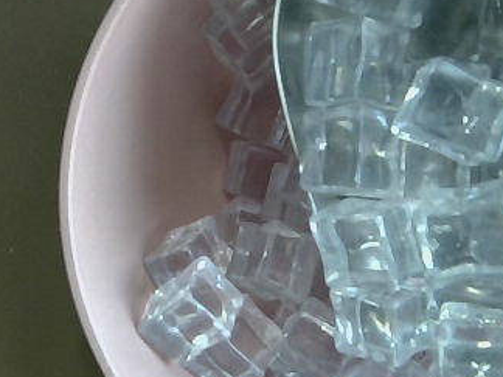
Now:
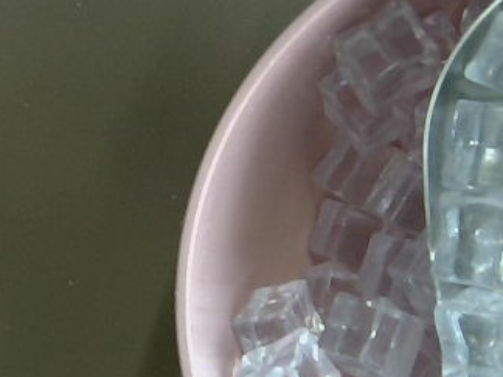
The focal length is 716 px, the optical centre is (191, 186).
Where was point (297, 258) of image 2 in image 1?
[213, 198]
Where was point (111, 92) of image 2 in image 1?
[27, 65]
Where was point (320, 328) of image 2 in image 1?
[230, 258]
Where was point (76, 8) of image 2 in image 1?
out of view
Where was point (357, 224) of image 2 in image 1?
[259, 158]
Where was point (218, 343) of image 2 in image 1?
[123, 280]
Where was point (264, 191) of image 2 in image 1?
[164, 136]
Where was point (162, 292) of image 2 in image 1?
hidden
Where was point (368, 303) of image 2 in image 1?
[264, 227]
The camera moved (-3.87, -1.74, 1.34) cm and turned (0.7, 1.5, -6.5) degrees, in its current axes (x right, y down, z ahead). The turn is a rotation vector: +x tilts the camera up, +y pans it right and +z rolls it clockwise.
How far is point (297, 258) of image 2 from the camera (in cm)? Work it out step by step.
Match in image 1: (213, 198)
Lens distortion: small
Without the rotation = (213, 198) rotated by (-0.7, -1.5, 6.5) degrees = (192, 208)
Disparity in x = 192 − 297 = -105 px
Pixels from centre = 192 − 191 = 1 px
Depth = (focal length × move right − pixels from centre × move ahead) / disparity = (716 × (-3.87) − 1 × 1.34) / (-105) = (-2770.92 − 1.34) / (-105) = -2772.26 / (-105) = 26.4 cm
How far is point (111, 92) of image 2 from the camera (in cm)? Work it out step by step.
Match in image 1: (27, 65)
Lens distortion: small
Without the rotation = (27, 65) rotated by (-0.7, -1.5, 6.5) degrees = (22, 54)
Disparity in x = 22 − 111 = -89 px
Pixels from centre = 22 − 191 = -169 px
Depth = (focal length × move right − pixels from centre × move ahead) / disparity = (716 × (-3.87) − (-169) × 1.34) / (-89) = (-2770.92 − (-226.46)) / (-89) = -2544.46 / (-89) = 28.6 cm
